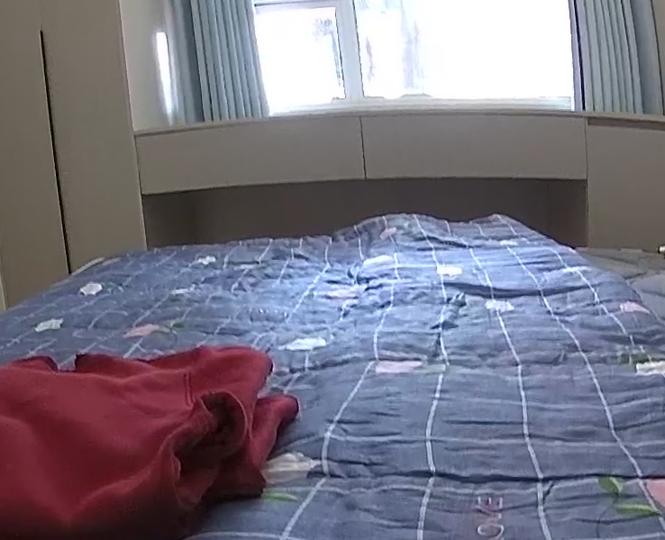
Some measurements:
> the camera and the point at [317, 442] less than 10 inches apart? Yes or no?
no
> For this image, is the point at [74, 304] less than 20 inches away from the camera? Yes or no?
no
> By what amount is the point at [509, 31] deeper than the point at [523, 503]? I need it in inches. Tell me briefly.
The gap is 79.8 inches.
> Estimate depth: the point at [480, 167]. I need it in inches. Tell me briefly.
76.7 inches from the camera.
